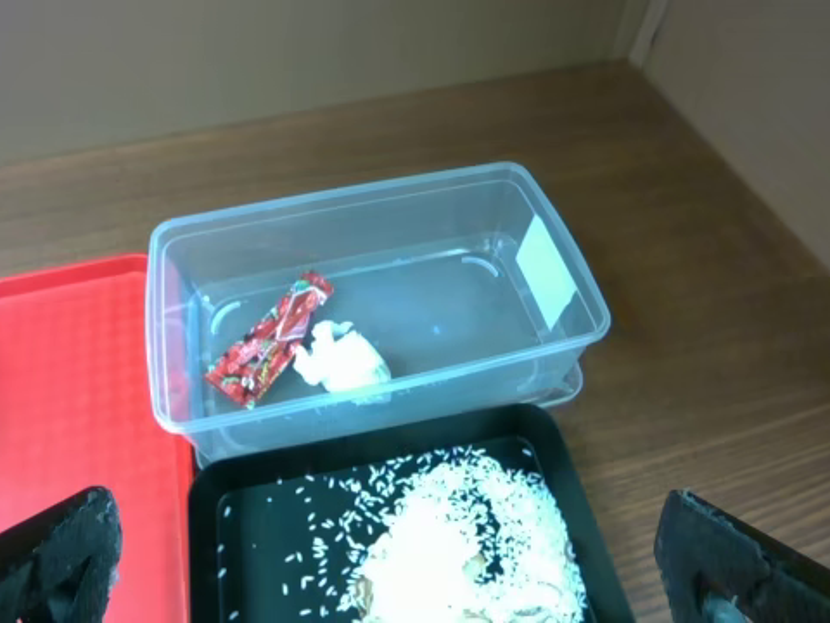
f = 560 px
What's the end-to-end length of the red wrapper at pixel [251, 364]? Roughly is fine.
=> 130 millimetres.
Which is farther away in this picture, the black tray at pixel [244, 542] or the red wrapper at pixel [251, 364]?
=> The red wrapper.
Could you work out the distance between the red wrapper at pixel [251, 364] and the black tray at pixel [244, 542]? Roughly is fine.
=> 137 millimetres.
